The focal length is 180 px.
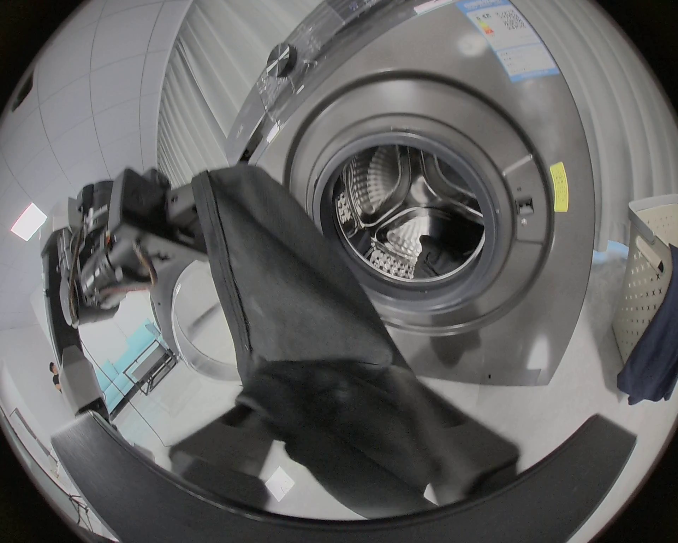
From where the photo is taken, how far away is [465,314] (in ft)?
0.938

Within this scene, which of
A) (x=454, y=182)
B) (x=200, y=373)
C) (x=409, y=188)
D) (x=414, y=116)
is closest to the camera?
(x=414, y=116)

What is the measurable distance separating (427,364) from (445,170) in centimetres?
50.6

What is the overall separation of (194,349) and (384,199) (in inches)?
26.79

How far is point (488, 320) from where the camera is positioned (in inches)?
10.14

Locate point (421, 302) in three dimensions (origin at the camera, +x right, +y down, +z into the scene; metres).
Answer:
(0.157, 0.059, 0.333)

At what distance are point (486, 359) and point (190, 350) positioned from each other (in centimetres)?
66.9

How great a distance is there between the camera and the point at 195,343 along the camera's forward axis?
0.364 m

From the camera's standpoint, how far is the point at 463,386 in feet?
1.285

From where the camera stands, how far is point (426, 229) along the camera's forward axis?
529mm

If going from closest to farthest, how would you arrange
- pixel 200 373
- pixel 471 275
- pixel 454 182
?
1. pixel 471 275
2. pixel 200 373
3. pixel 454 182

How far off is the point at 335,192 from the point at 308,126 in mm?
136

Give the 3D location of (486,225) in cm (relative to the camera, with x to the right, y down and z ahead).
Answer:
(18.6, -5.8, 19.1)

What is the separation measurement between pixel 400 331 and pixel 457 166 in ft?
1.147

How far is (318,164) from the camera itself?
0.280 meters

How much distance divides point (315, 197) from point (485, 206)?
26.5 centimetres

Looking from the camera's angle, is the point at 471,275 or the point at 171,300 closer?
the point at 471,275

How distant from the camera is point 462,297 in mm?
268

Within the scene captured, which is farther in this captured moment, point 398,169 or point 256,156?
point 398,169

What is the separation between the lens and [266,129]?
26.7 centimetres

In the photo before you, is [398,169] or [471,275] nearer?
[471,275]

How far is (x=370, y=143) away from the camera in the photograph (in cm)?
21.0

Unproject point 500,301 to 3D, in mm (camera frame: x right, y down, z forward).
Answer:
(255, 47, 232)
